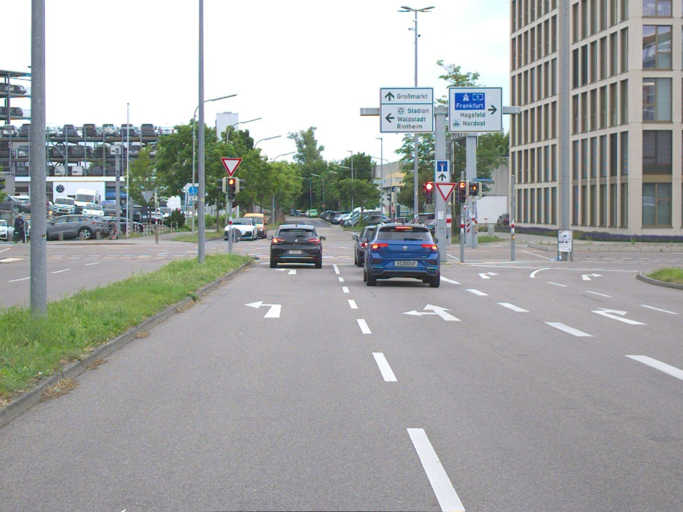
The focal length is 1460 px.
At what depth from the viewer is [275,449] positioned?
9.75 m

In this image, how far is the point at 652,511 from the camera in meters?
7.82

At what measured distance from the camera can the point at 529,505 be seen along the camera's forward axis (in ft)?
26.2

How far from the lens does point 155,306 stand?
22.2m

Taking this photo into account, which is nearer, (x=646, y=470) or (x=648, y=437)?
(x=646, y=470)

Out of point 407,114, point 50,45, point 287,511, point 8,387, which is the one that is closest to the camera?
point 287,511

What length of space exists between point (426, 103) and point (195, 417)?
46.1 metres

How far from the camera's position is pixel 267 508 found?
25.5 feet

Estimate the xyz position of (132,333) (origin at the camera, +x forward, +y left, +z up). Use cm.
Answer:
(1737, 249, -91)

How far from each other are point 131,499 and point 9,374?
4773mm

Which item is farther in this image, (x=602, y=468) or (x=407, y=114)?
(x=407, y=114)

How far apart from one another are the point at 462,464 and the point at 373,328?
11.6 meters

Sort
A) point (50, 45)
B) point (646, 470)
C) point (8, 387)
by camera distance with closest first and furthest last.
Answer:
point (646, 470) → point (8, 387) → point (50, 45)

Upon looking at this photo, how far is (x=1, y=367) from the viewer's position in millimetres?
12901

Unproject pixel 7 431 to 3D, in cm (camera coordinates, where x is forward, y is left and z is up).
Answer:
(1019, 233, -122)

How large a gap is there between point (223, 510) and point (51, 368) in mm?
5375

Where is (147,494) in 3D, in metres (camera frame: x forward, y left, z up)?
(8.10, 1.08, -1.31)

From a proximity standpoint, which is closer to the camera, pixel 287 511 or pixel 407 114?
pixel 287 511

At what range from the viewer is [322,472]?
898 centimetres

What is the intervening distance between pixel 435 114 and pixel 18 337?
42005 mm

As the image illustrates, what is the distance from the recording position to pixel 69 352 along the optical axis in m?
13.9

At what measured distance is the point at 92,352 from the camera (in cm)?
1423

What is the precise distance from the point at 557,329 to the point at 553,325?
1141 millimetres
